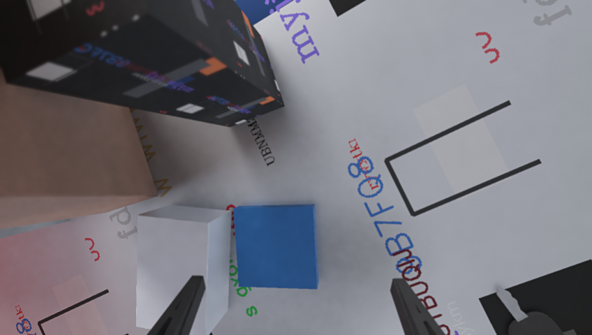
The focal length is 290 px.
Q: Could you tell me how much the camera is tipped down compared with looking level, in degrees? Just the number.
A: 79
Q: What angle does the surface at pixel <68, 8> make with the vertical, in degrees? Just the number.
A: 90
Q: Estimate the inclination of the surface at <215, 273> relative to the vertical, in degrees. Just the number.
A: 0
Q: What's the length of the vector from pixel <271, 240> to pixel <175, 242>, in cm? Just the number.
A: 5.3
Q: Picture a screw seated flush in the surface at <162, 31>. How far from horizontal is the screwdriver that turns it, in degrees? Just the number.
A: 0
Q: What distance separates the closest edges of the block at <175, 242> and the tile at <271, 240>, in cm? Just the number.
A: 0.5
